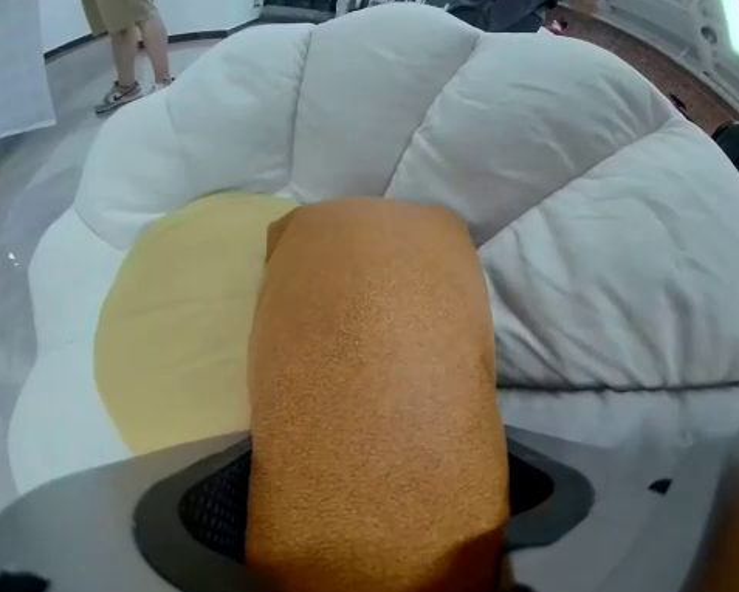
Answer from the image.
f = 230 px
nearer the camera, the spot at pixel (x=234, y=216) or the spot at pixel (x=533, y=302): spot at pixel (x=533, y=302)
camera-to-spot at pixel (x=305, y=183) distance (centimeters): 30
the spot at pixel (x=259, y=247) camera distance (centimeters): 24
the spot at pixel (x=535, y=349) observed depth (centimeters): 16
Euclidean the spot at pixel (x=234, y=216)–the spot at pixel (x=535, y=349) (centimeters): 34
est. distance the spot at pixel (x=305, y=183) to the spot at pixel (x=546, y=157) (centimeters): 27
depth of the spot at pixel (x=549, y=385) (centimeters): 15
